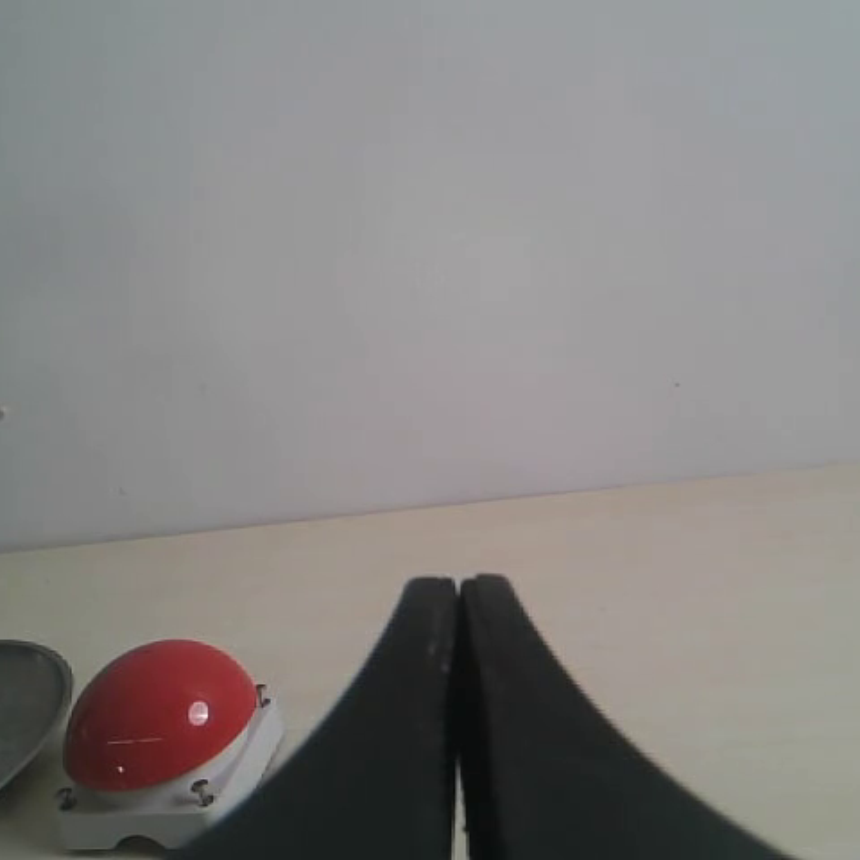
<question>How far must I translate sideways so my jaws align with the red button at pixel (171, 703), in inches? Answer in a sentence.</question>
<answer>The lateral move that lines the hand up with the red button at pixel (171, 703) is 5.0 in left.</answer>
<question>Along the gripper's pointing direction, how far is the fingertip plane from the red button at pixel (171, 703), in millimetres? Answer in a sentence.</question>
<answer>Projected onto the approach axis, the distance from the fingertips to the red button at pixel (171, 703) comes to 238 mm.</answer>
